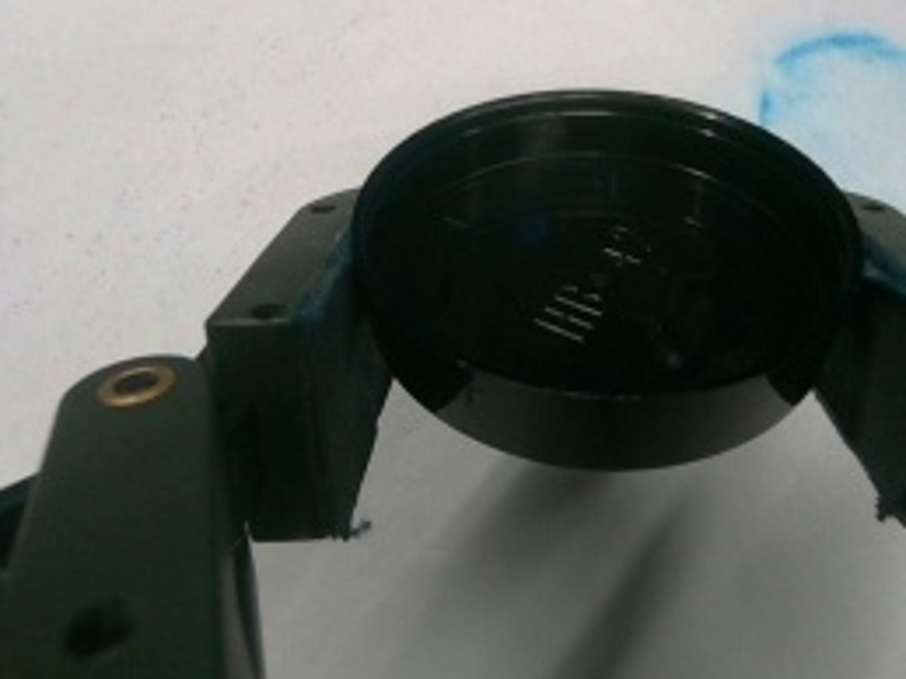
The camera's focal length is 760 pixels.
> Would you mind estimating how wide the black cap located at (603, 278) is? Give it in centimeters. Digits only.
5.7
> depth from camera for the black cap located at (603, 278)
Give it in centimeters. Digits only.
9.4
